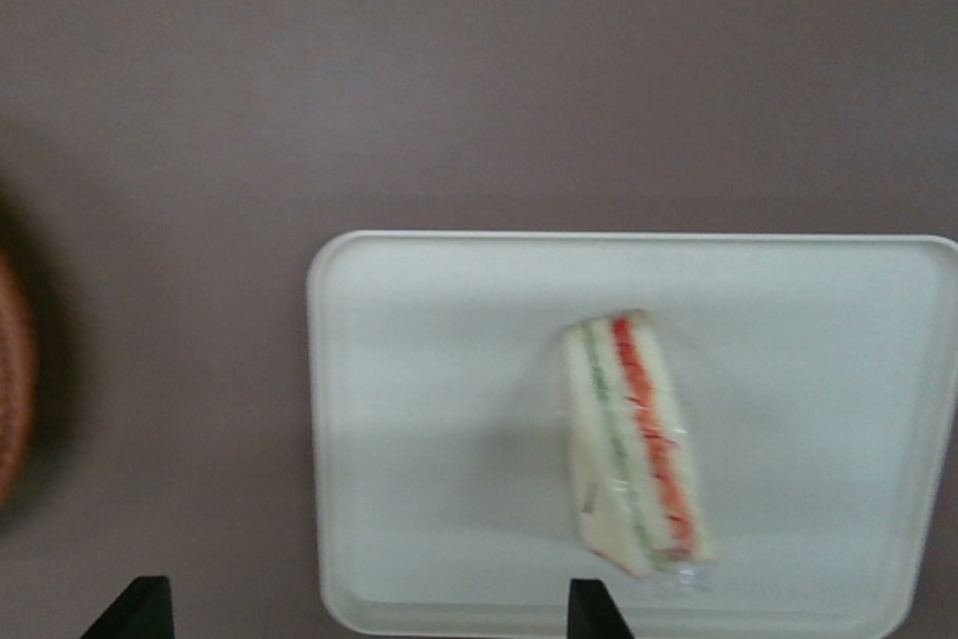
<question>How long is the whole sandwich located at column 638, row 449 in actual size, in centimetres? Number only.</question>
<answer>14.5</answer>
<question>If you measured from the camera, would the whole sandwich located at column 638, row 449 or the tray located at column 421, row 416 be closer?</question>
<answer>whole sandwich</answer>
